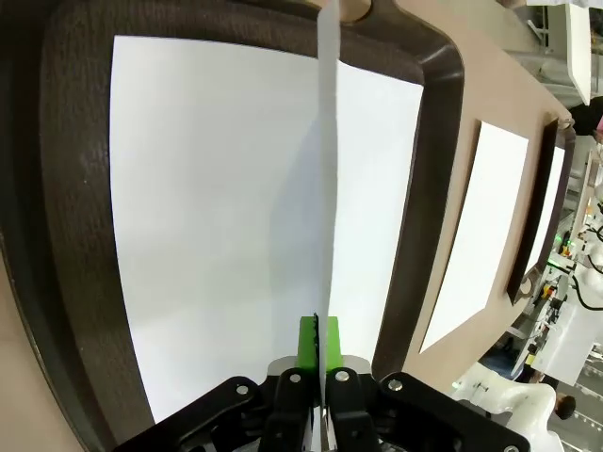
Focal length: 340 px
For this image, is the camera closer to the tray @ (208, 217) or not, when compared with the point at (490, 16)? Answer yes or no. Yes.
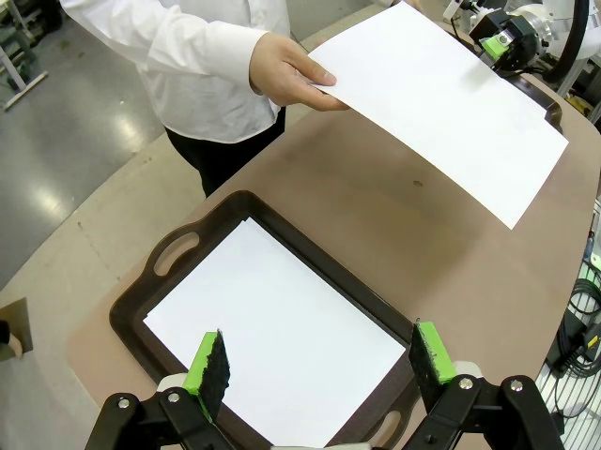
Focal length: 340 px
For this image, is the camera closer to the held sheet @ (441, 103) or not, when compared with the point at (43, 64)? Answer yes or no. Yes.
